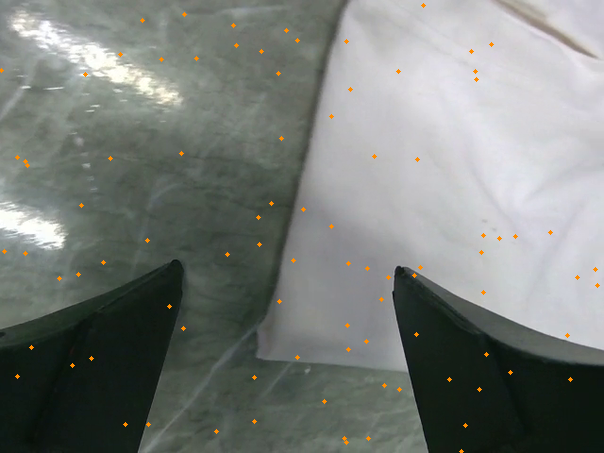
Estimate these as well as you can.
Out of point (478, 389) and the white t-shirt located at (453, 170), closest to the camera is point (478, 389).
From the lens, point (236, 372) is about 17.3 cm away.
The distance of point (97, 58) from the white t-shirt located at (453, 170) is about 16.7 cm.
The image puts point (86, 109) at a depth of 12.9 cm.
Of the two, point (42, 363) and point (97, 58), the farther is point (97, 58).
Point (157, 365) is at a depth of 12.6 cm.
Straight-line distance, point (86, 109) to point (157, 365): 9.3 cm.
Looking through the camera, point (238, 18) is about 14.0 cm away.
